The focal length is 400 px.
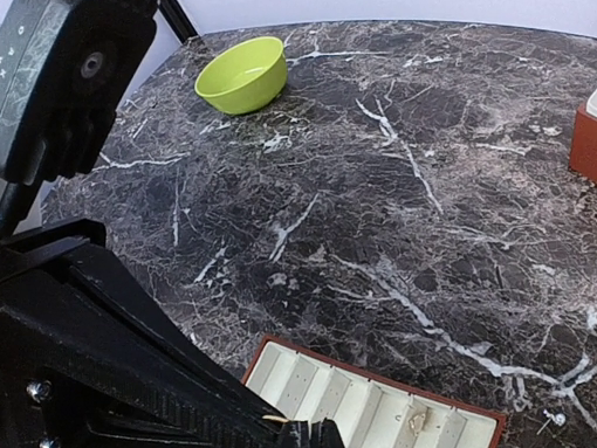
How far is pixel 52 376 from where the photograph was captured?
8.3cm

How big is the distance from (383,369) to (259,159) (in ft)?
0.796

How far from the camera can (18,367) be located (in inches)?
3.00

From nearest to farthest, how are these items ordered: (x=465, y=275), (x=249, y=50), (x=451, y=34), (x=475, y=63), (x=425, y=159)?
(x=465, y=275) → (x=425, y=159) → (x=475, y=63) → (x=451, y=34) → (x=249, y=50)

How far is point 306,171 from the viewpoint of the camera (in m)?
0.360

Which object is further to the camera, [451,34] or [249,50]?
[249,50]

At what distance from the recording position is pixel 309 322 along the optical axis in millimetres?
272

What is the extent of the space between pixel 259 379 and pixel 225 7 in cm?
64.8

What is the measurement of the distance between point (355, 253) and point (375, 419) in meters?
0.122

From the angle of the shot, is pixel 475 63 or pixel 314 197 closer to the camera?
pixel 314 197

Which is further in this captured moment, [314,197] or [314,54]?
[314,54]

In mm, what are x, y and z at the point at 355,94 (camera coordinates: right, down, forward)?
(59, -135, 401)

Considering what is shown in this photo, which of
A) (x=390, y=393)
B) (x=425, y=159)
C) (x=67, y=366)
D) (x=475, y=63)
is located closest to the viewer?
(x=67, y=366)

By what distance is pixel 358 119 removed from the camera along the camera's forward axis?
1.228ft

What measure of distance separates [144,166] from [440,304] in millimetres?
392

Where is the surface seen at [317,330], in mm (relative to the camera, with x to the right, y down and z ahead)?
(13, 72, 266)

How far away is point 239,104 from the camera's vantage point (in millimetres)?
423

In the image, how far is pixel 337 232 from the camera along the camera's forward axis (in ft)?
1.010

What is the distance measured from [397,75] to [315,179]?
0.155m

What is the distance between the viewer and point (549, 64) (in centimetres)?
32.5

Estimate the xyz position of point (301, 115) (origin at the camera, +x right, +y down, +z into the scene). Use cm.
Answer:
(0.3, -11.5, 41.4)

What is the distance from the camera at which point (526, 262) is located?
234mm

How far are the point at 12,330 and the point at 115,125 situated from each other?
1.999 feet
